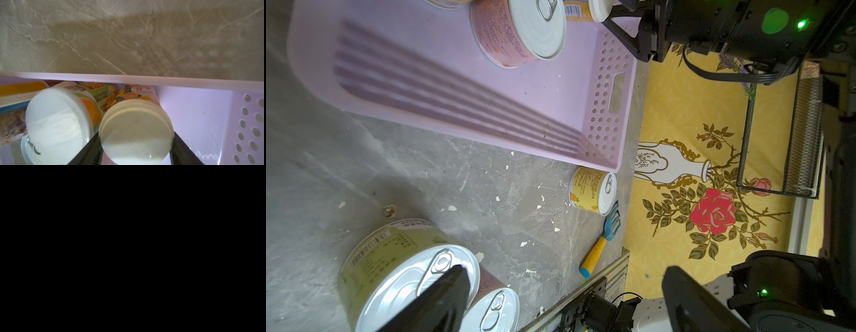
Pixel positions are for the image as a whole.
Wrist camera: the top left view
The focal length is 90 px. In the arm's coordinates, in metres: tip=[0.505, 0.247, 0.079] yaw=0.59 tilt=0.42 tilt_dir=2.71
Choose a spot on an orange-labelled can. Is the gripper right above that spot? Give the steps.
Orange-labelled can: at (135, 125)
Where the gripper would land: (134, 135)
Offset right in the picture ≈ 0.006 m
Offset up in the picture ≈ 0.024 m
Picture right, in the arm's axes = (cos(yaw), sin(yaw)) = (cos(0.59), sin(0.59)) = (0.831, 0.556)
Picture up, in the arm's axes = (-sin(yaw), cos(yaw)) = (-0.556, 0.831)
Move = offset right × picture right + offset up × picture up = 0.006 × (0.831, 0.556) + 0.024 × (-0.556, 0.831) = (-0.008, 0.023) m
New position = tip + move = (0.505, 0.247) + (-0.008, 0.023) = (0.497, 0.270) m
Length of the move = √((-0.008)² + 0.023²) = 0.024 m
Lined up (within 0.02 m)? 0.024 ≥ 0.02, so no
